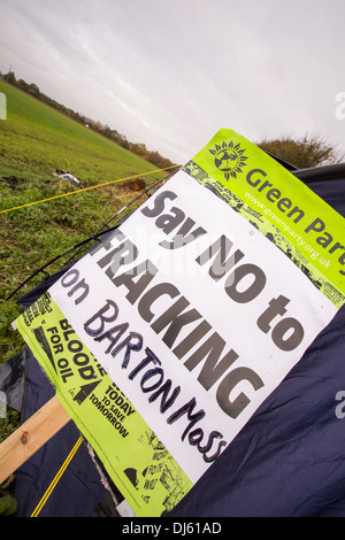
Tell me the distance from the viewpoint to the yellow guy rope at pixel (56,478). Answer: 62.7 centimeters.
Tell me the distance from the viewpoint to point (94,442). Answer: 41.4 centimeters.
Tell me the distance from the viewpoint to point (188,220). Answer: 49.1 centimeters.
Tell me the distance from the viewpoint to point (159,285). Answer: 46.2 centimeters.
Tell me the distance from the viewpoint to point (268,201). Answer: 47.9 centimeters.
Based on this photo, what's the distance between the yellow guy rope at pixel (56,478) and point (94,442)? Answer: 32.4 centimeters.
